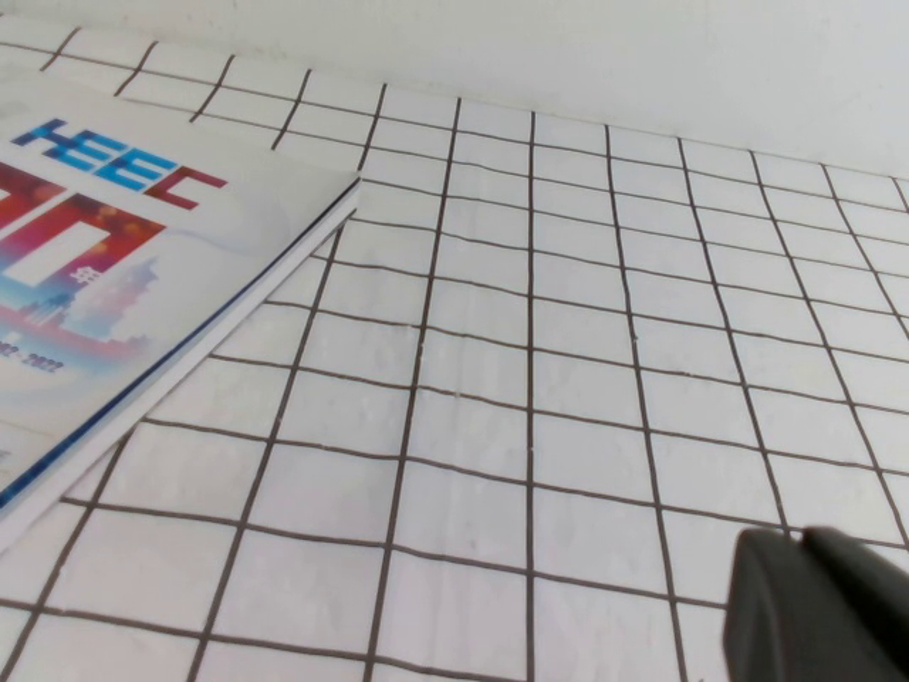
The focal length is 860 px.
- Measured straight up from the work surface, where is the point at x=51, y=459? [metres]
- 0.02m
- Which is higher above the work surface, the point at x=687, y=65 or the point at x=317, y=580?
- the point at x=687, y=65
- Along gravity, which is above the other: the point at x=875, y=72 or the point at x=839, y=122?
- the point at x=875, y=72
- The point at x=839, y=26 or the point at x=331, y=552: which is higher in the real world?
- the point at x=839, y=26
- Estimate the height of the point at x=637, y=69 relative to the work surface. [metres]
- 0.04m
